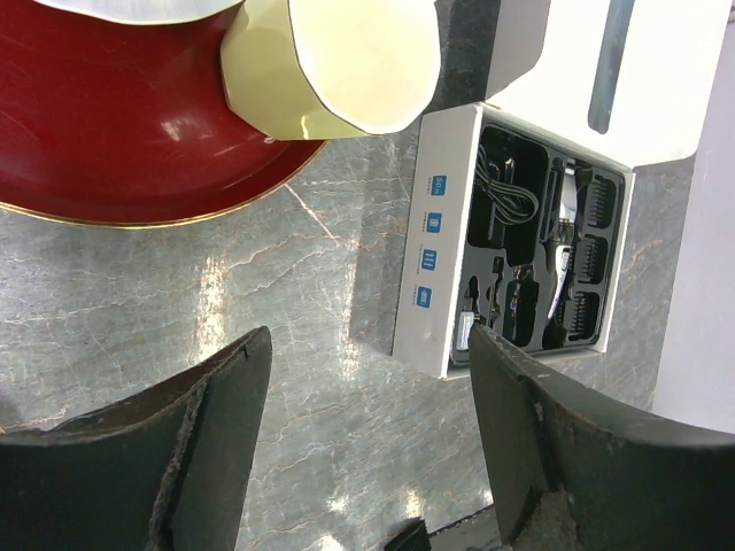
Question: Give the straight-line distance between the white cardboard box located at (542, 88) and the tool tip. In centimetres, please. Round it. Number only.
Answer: 31

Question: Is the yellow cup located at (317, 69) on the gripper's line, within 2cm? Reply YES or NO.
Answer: NO

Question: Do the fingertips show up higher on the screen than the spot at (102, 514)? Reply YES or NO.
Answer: YES

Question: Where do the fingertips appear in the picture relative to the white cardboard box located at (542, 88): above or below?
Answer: below

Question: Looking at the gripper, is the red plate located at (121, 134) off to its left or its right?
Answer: left

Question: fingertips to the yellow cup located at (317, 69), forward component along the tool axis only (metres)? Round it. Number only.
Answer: 0.10

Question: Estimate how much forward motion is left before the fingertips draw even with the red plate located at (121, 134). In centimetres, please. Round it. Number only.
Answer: 13

